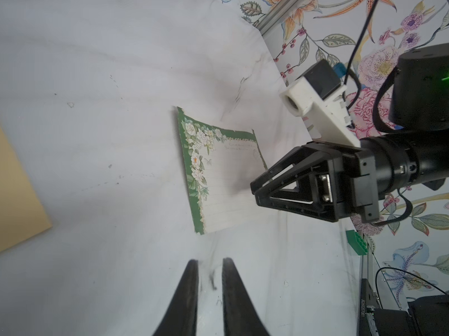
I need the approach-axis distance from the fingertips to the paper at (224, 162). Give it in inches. 6.1 in in the pointing direction.
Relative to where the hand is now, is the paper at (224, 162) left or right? Right, that's it.
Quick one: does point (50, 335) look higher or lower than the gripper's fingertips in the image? Point (50, 335) is lower in the image.
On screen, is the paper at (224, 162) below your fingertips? No.
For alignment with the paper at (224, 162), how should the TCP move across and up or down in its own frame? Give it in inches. You'd move 0.6 in to the right and 0.8 in down.
